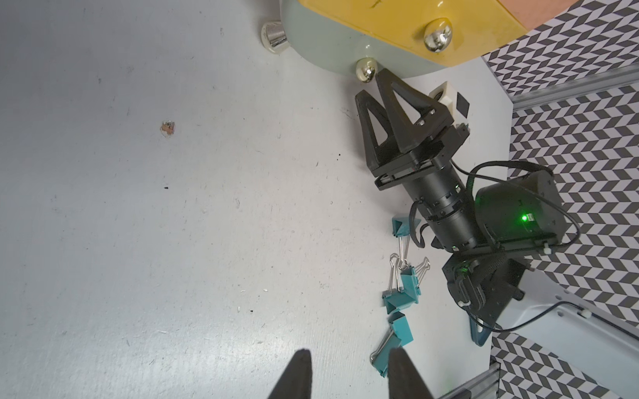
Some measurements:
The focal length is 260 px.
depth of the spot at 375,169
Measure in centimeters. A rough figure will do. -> It's roughly 31 cm from the lens.
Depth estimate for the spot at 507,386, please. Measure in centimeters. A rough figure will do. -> Somewhere near 68 cm.
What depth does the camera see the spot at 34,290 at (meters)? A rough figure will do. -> About 0.18 m.
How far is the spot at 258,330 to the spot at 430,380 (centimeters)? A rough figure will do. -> It's about 39 cm.
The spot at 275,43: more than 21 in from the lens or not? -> nope
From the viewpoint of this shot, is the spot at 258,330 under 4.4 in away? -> nope
